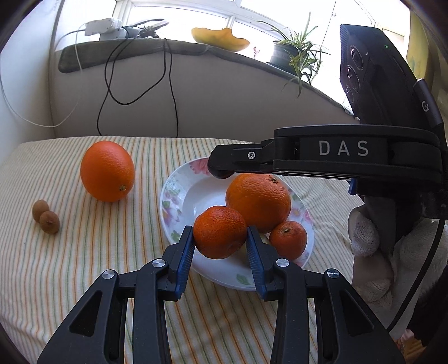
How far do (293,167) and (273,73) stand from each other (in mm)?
512

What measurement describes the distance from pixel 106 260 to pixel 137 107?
0.41 metres

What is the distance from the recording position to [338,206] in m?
0.29

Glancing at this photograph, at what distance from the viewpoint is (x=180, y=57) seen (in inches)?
13.23

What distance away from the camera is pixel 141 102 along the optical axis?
38.7 centimetres

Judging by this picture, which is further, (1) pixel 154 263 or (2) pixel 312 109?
(2) pixel 312 109

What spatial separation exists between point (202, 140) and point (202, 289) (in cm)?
25.8

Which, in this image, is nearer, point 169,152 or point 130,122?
point 169,152

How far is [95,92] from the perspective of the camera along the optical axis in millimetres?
313

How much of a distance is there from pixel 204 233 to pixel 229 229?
0.051ft

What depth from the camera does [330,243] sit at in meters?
0.21

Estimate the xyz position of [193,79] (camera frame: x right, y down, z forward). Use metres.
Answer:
(-0.070, -0.284, 0.389)

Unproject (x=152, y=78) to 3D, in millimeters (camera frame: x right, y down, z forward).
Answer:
(-173, -273, 348)

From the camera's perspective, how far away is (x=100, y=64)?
10.52 inches

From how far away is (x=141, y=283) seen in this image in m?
0.06

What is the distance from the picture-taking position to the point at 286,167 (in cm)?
6.9

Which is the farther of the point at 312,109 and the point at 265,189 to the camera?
the point at 312,109
